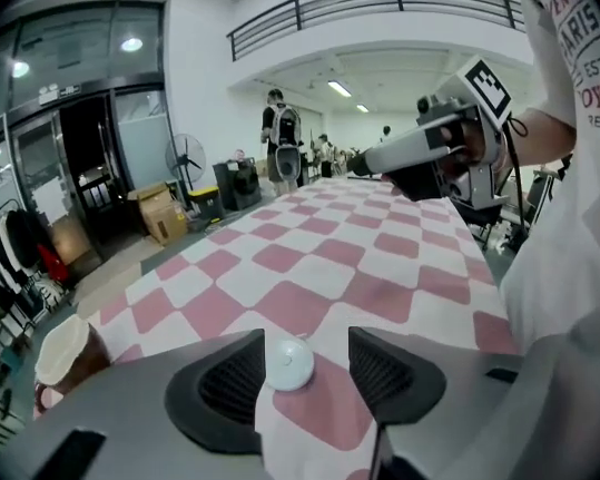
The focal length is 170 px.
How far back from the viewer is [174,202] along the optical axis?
7.133 ft

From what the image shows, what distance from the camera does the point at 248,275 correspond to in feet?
0.846

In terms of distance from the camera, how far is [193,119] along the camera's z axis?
7.722 feet

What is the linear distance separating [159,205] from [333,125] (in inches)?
253.35

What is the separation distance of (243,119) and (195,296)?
419.3cm

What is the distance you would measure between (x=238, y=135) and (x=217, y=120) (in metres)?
0.574

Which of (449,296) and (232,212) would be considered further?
(232,212)

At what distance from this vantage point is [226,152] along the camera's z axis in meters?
3.114

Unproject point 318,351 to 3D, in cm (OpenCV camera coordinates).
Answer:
(1.9, 11.2, 14.9)

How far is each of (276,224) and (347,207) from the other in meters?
0.213

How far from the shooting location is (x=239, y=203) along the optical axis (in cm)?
287.7

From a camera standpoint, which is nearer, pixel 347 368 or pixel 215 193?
pixel 347 368

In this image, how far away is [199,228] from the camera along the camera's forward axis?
233.1 centimetres

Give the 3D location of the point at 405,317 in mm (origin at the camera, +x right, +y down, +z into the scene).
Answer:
(126, 92, 167)

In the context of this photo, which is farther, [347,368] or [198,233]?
[198,233]

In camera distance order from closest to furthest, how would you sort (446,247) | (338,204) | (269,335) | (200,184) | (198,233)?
(269,335), (446,247), (338,204), (198,233), (200,184)

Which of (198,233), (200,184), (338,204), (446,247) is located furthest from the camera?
(200,184)

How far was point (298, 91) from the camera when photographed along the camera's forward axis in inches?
159.66

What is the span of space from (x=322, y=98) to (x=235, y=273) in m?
6.451

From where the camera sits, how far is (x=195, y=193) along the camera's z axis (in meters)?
2.216

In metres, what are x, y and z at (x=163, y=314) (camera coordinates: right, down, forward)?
(-0.200, 0.106, 0.193)

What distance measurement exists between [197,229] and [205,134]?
6.108 feet

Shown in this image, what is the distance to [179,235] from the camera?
2186 mm
